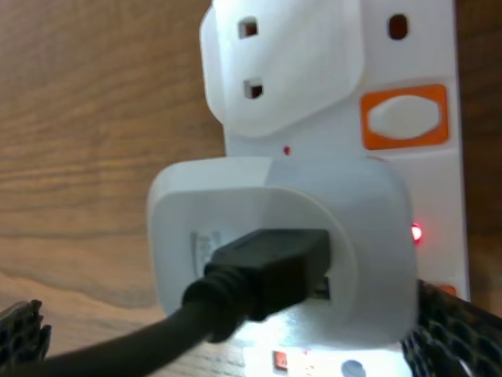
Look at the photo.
wrist cam up-down from the gripper's centerline to the white adapter seen at (219, 197): Up: 3.5 centimetres.
the white adapter seen at (219, 197) left/right from fingers: Right: 0.4 centimetres.
